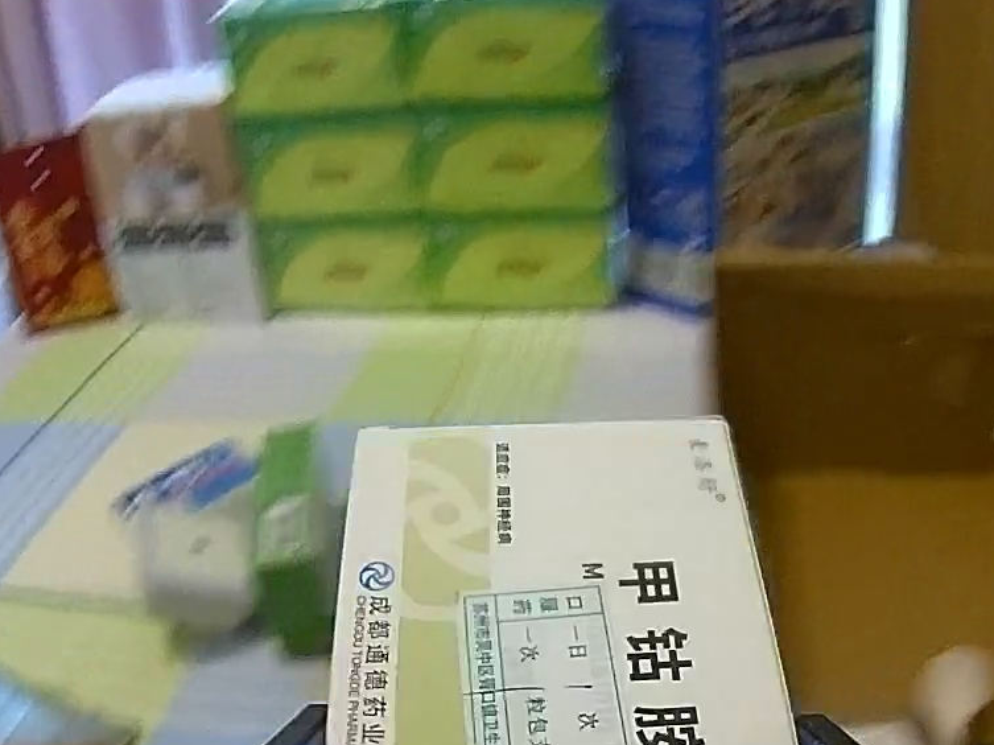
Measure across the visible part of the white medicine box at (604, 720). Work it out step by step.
Actual size: about 6.4 cm
Endpoints: (329, 714), (793, 725)
Apparent size = sqrt((793 - 329)^2 + (725 - 714)^2) = 464 px
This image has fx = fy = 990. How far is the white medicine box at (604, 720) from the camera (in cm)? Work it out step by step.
Distance from the camera = focal length * actual size / apparent size = 990 * 6.4 / 464 = 13.7 cm
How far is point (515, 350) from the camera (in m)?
0.66
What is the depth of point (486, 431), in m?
0.17
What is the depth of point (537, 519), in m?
0.15
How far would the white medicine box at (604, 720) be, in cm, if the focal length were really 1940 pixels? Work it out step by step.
Distance from the camera = focal length * actual size / apparent size = 1940 * 6.4 / 464 = 26.8 cm
